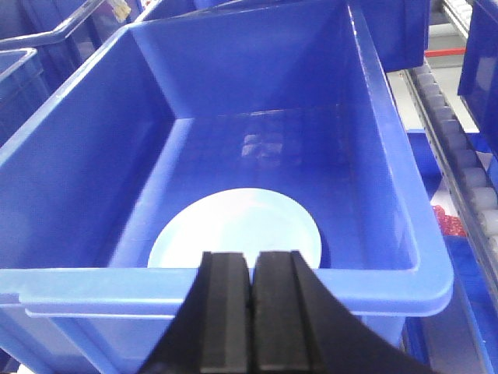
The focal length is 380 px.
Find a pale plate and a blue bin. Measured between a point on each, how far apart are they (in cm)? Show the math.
Pale plate: pixel (233, 230), depth ~ 44.6 cm
Blue bin: pixel (389, 148), depth ~ 27.9 cm
Difference in the image plane ~ 14.5 cm
Depth difference = 44.6 - 27.9 = 16.7 cm
Distance = sqrt(difference in the image plane**2 + depth difference**2) = sqrt(14.5**2 + 16.7**2) = 22.1 cm
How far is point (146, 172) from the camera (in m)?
0.58
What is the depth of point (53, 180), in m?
0.40
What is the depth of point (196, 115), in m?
0.68
